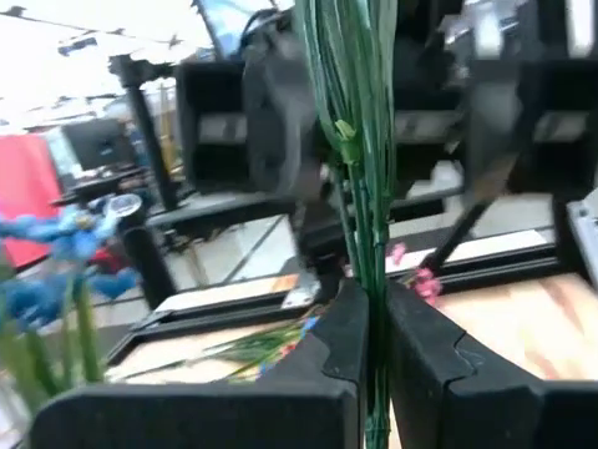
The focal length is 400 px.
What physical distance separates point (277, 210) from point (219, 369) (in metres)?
0.478

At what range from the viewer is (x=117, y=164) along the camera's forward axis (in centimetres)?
402.9

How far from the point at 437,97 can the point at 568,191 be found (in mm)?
71

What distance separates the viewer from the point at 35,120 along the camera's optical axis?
15.109 ft

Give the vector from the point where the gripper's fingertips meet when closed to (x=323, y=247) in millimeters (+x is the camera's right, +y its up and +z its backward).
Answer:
(17, -15, -499)

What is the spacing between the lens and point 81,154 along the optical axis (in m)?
3.885

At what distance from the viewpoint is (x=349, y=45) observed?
9.8 centimetres

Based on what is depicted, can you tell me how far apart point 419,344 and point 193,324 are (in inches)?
28.08

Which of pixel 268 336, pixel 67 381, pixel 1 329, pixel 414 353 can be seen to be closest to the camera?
pixel 414 353

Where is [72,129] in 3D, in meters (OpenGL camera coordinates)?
(-2.031, 0.861, -3.845)

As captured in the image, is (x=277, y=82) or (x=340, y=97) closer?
(x=340, y=97)

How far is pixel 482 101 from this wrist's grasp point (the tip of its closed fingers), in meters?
0.092

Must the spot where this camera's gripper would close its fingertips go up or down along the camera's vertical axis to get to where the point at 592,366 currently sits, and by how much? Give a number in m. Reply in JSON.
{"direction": "down", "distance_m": 0.126}

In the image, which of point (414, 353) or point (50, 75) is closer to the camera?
point (414, 353)

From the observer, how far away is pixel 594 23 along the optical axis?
3.184 m

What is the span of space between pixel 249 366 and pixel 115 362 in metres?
0.265

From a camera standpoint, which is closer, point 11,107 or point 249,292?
point 249,292

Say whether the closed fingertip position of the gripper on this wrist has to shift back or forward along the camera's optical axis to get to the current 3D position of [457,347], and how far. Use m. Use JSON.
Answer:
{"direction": "back", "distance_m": 0.042}

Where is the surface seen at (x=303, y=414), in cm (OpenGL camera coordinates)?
(0.0, -1.7, -3.5)

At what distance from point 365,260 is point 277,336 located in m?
0.540

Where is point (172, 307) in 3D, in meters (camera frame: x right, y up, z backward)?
(-0.253, -0.167, -0.839)

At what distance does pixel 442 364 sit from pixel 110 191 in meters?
4.345

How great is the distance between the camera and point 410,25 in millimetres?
181

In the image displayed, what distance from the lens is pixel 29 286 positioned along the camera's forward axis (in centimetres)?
20.7

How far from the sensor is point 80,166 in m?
3.904

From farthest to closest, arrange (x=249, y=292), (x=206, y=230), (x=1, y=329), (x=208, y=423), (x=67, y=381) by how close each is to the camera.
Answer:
(x=206, y=230) > (x=249, y=292) > (x=67, y=381) > (x=1, y=329) > (x=208, y=423)

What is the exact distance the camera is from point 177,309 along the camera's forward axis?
0.811 metres
